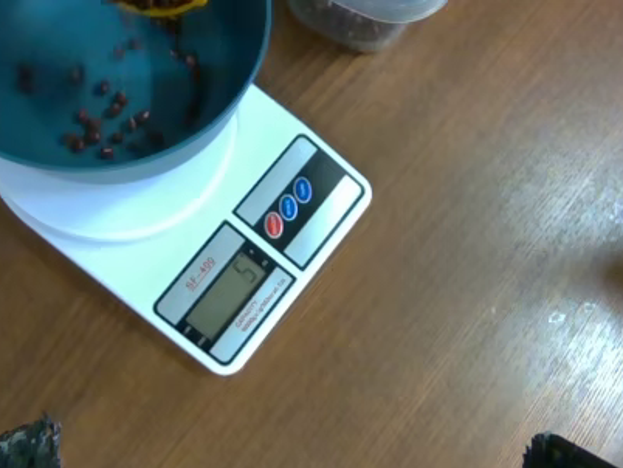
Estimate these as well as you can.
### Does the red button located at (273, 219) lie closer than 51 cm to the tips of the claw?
Yes

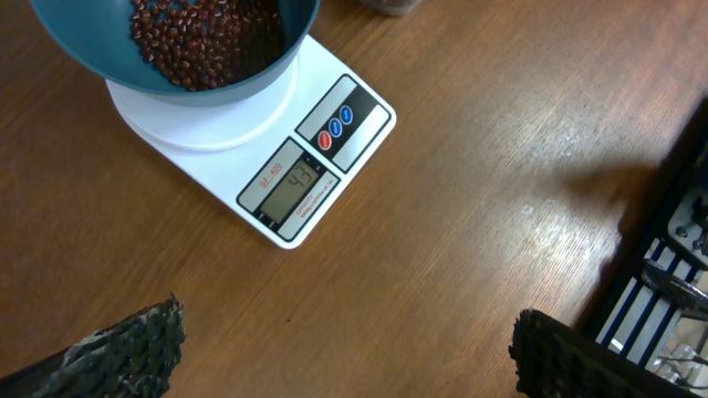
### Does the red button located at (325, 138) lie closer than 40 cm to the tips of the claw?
Yes

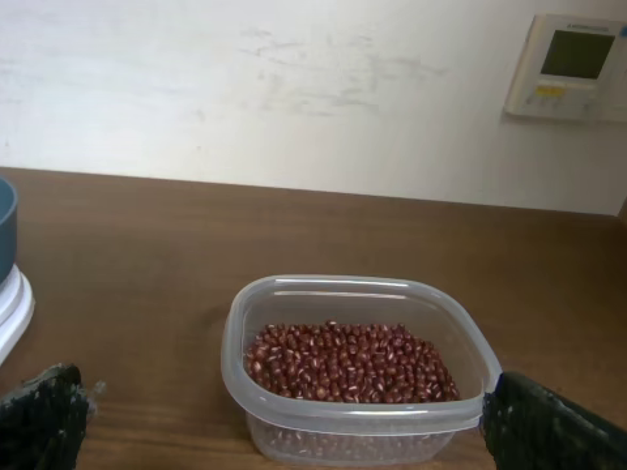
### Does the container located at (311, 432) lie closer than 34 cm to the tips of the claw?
Yes

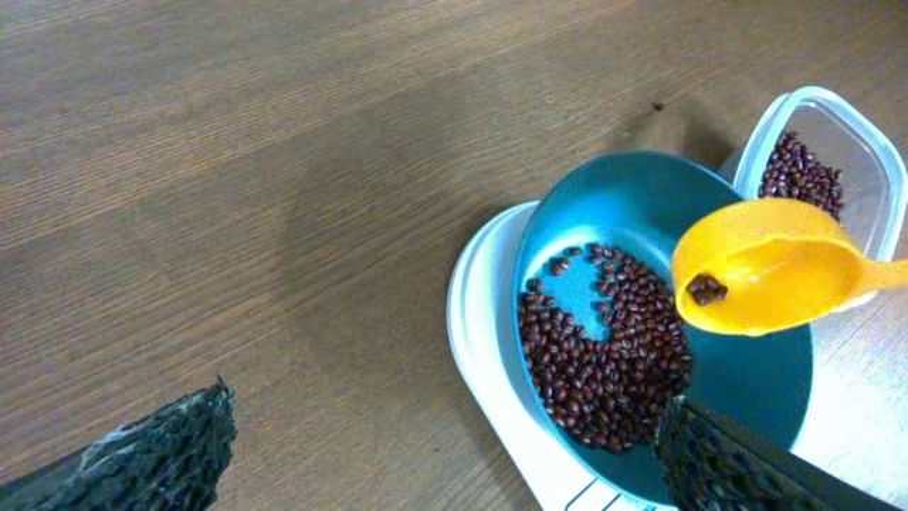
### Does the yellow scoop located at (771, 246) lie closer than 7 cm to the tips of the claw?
No

